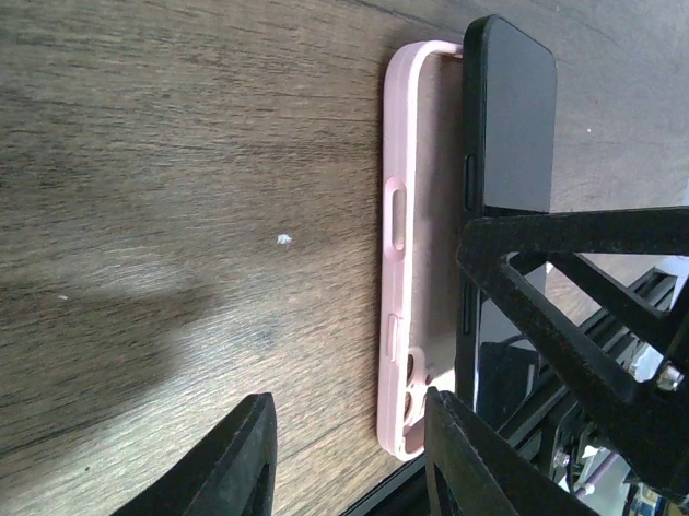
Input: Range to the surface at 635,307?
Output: 17 cm
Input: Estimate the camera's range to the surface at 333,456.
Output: 15 cm
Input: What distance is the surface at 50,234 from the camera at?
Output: 8 cm
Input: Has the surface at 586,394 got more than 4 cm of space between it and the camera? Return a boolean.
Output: true
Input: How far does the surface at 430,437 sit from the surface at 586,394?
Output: 4 cm
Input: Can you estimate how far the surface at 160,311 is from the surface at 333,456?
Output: 9 cm
